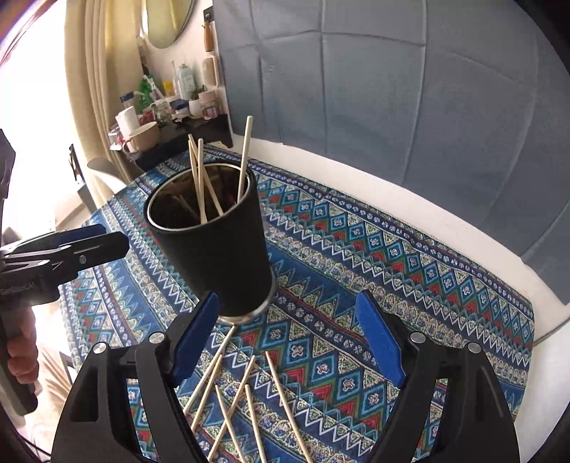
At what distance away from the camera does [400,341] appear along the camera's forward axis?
0.231 feet

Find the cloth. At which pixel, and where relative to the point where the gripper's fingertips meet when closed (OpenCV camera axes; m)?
[356,285], offset (0.101, 0.031, 0.161)

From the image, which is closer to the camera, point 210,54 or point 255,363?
point 255,363

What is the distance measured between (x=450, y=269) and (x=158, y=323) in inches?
18.04

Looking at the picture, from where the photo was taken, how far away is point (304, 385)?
0.206 m

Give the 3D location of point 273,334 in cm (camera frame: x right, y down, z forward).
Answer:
(-1.3, 11.9, 25.0)

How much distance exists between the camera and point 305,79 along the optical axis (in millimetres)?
401

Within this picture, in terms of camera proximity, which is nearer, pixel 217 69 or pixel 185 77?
pixel 217 69

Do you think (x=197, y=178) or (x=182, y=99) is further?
(x=182, y=99)

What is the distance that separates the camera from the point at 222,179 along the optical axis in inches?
8.74

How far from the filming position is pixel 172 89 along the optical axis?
69.1 centimetres

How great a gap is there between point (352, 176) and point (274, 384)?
0.451 metres

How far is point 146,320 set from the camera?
0.260 m

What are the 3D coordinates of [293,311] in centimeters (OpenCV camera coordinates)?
(1.2, 9.5, 27.1)

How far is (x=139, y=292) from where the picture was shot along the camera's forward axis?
0.293m

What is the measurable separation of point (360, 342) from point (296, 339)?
0.259 feet

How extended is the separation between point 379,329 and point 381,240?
0.286 meters

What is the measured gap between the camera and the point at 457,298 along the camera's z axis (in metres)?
0.250
